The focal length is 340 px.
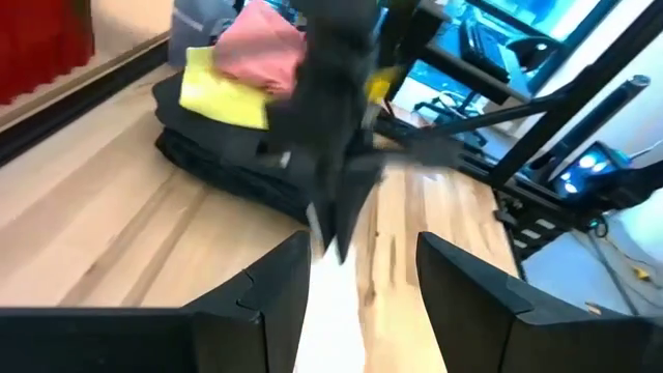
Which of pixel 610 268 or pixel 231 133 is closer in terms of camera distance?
pixel 231 133

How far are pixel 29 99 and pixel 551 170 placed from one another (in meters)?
3.112

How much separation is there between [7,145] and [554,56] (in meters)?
3.522

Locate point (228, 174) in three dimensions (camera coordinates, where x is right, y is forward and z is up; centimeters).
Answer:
(-13.3, 42.1, 2.0)

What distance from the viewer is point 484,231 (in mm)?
629

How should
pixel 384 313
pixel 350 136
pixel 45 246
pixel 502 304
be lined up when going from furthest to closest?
pixel 384 313 > pixel 45 246 > pixel 350 136 > pixel 502 304

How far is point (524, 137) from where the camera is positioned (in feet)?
2.259

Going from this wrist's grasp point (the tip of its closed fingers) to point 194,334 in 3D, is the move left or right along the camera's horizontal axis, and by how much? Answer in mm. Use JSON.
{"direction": "left", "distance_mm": 25}

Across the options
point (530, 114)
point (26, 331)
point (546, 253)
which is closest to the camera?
point (26, 331)

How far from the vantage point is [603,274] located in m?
2.057

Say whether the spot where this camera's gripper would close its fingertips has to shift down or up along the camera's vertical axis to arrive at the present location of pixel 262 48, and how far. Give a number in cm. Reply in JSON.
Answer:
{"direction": "up", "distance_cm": 18.2}

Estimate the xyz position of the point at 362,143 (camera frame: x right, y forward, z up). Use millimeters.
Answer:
(21, 250, 35)

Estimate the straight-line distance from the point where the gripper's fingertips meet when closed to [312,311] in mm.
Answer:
295

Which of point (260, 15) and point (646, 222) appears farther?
point (646, 222)

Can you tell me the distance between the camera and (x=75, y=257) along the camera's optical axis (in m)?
0.316

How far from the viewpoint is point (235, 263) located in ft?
1.248

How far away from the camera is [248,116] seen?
39.5 cm

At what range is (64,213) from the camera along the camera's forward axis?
1.117 ft

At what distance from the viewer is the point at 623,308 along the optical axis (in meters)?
1.871

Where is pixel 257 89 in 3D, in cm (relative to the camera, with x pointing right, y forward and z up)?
(-8.9, 38.6, 11.6)

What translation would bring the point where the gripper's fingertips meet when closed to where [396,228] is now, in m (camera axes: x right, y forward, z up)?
(0.088, 0.426, -0.041)

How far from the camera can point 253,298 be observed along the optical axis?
6.2cm

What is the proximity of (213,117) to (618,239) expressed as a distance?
10.127 feet

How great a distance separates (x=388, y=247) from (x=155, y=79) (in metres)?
0.464

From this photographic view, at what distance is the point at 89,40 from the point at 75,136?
7.56 inches

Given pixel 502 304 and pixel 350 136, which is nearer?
pixel 502 304

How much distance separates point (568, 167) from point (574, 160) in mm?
68
